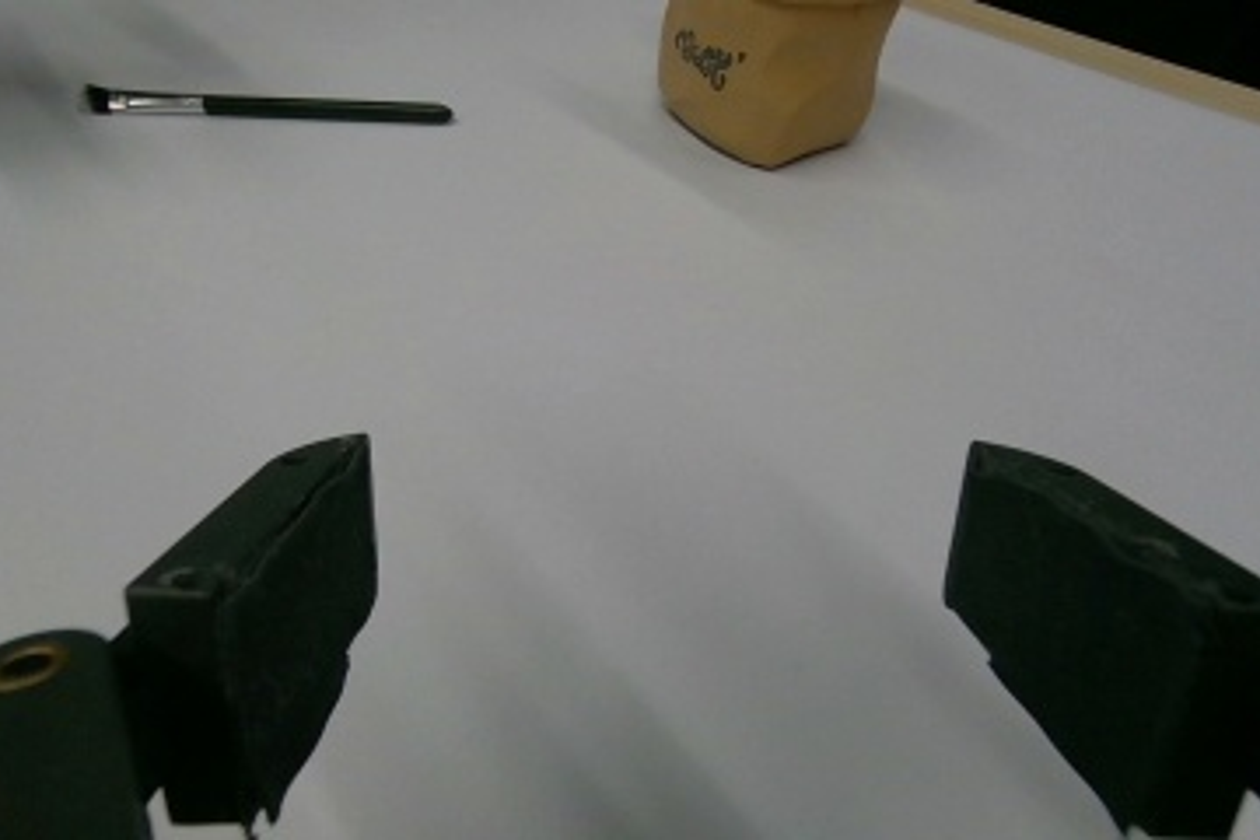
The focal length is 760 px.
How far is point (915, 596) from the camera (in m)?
0.165
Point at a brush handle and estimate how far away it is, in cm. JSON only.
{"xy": [225, 106], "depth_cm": 31.1}
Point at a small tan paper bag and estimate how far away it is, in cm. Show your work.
Position in the image: (764, 61)
Edge pixels: (663, 84), (873, 84)
Apparent size = 873 - 663 = 210 px
Real size ≈ 7.7 cm
Distance = focal length * real size / apparent size = 760 * 7.7 / 210 = 27.9 cm
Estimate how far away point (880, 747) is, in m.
0.144
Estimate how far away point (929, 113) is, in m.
0.312
